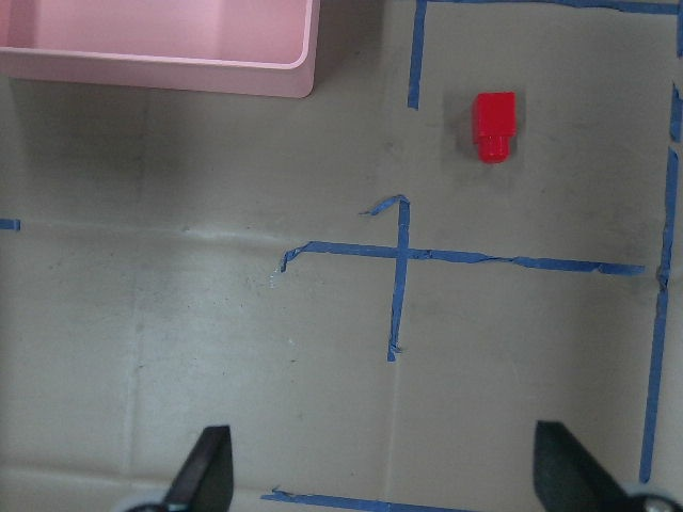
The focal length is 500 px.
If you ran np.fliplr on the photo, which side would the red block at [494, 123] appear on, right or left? left
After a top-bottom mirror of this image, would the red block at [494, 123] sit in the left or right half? right
